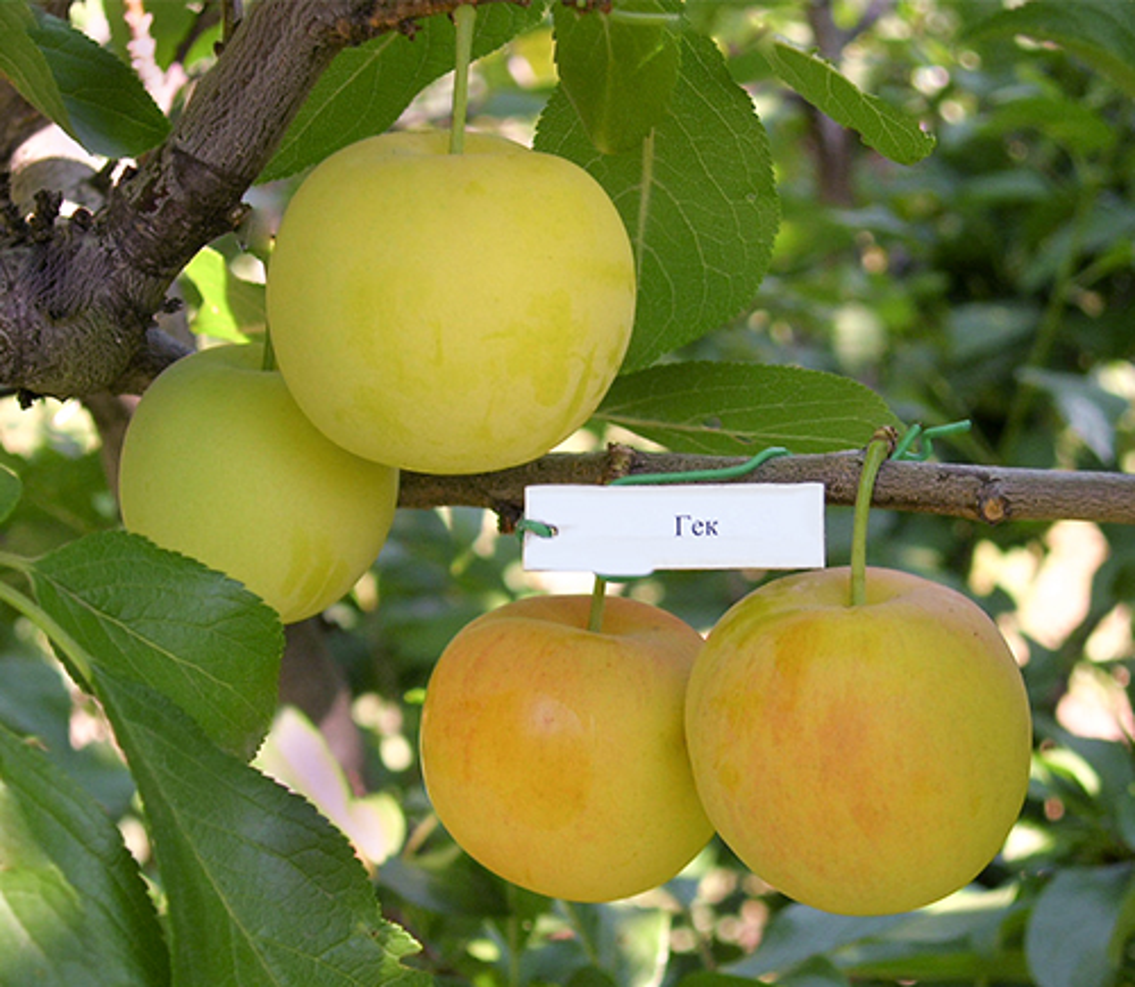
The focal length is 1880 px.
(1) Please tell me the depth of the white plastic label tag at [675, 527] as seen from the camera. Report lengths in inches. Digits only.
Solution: 9
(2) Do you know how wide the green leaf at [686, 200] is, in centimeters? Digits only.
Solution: 3
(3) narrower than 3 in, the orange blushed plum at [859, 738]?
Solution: yes
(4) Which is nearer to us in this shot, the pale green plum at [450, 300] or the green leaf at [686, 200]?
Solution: pale green plum
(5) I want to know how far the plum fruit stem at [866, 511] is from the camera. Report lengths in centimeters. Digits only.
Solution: 23
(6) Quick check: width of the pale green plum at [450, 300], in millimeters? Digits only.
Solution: 41
